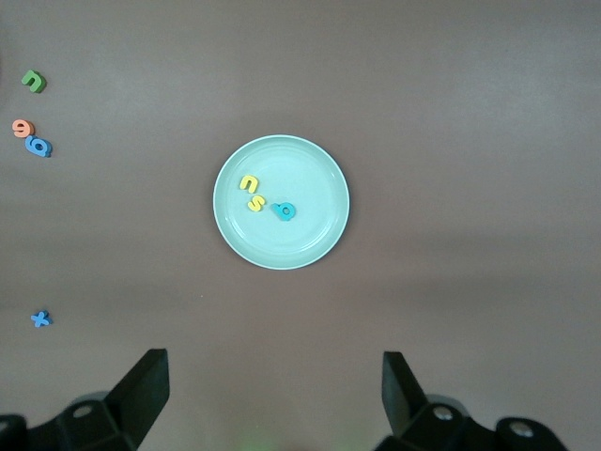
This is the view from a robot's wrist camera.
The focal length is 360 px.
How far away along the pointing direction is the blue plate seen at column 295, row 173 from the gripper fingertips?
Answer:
Close to 38.8 centimeters.
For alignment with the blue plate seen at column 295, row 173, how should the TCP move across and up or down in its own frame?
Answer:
The gripper should go 0.3 centimeters to the right and 9.5 centimeters up.
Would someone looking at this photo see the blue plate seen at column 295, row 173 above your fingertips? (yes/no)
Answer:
Yes.
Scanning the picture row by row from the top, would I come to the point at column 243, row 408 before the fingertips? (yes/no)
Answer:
No.
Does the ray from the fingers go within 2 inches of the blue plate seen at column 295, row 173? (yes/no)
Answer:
No
